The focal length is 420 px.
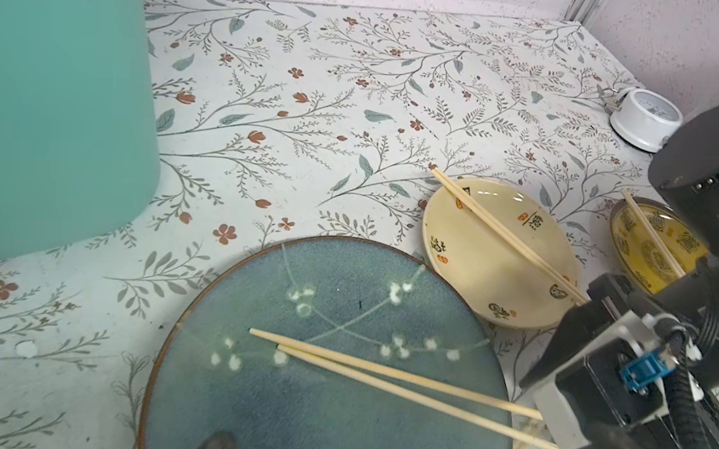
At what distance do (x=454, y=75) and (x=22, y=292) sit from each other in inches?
18.07

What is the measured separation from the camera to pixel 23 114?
8.89 inches

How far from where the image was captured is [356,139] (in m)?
0.426

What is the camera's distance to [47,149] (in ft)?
0.809

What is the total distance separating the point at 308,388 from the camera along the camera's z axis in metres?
0.273

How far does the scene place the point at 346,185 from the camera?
0.389 meters

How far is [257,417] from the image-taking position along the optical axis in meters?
0.258

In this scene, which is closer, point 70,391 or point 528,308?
point 70,391

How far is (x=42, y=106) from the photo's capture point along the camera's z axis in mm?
226

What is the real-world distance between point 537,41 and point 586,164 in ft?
0.898

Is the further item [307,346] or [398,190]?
[398,190]

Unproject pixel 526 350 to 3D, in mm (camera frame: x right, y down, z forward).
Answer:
(131, 93, 319)

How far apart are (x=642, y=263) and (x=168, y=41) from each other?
21.19 inches

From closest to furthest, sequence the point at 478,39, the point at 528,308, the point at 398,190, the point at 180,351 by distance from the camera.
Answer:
the point at 180,351
the point at 528,308
the point at 398,190
the point at 478,39

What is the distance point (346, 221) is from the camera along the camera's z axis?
365mm

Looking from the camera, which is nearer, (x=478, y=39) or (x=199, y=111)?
(x=199, y=111)

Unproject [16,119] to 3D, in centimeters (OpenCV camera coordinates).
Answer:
(-15.7, -4.7, 22.6)

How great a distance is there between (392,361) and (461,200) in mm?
160

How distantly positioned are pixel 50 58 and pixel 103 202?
0.346ft

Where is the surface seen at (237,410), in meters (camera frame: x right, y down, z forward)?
(-0.066, 0.098, 0.258)

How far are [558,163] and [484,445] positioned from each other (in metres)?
0.332

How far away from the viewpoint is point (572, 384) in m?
0.177

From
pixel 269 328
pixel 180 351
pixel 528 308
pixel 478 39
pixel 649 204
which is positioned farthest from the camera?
pixel 478 39
